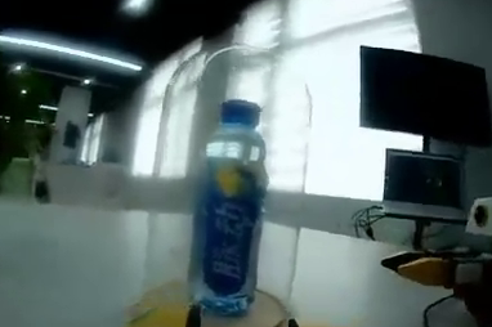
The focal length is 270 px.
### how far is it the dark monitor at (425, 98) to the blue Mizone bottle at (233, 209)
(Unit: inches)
Somewhere around 43.0 inches.

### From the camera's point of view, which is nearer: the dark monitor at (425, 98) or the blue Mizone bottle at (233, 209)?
The blue Mizone bottle.

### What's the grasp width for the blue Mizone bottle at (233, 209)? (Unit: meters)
roughly 0.057 meters

